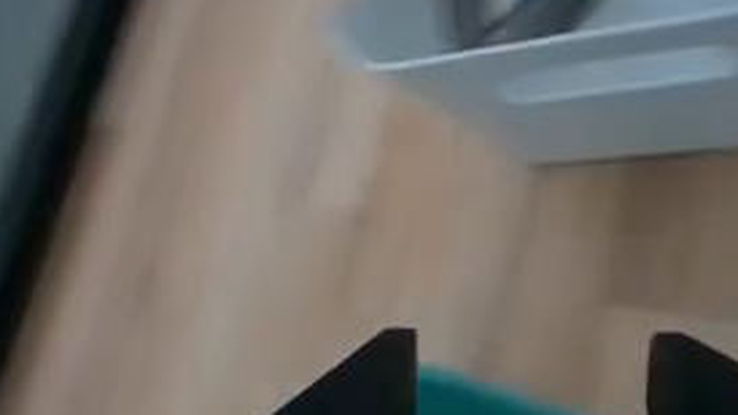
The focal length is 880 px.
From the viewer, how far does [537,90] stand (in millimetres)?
212

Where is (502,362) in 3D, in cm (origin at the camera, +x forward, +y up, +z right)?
(25.0, -4.5, 3.9)

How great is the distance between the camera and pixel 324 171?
0.314 meters

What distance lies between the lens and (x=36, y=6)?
6.094 feet

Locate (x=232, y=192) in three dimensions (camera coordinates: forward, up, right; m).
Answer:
(0.336, 0.005, -0.050)

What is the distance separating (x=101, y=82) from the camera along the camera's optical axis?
15.93 inches

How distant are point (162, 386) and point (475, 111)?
0.548 ft

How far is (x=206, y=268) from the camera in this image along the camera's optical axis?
33.1cm

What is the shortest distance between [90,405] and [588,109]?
227mm

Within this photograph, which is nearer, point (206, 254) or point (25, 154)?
point (206, 254)

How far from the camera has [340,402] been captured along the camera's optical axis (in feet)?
0.272

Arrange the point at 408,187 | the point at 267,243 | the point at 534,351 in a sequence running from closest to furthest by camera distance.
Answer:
the point at 534,351, the point at 408,187, the point at 267,243

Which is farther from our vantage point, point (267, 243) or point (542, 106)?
point (267, 243)

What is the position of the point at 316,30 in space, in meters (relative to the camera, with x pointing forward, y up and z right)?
(0.340, 0.067, -0.019)

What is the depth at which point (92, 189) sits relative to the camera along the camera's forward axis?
0.383 m

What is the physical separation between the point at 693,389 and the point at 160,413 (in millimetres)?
262

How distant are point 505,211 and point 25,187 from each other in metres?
0.222

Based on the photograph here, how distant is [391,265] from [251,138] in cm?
8.8

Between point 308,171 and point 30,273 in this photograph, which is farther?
point 30,273

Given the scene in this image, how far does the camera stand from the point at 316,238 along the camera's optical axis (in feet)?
1.001

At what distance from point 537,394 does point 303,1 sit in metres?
0.186

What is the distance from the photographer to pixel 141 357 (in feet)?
1.097

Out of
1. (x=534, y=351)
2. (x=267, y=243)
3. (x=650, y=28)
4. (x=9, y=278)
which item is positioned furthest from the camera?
(x=9, y=278)
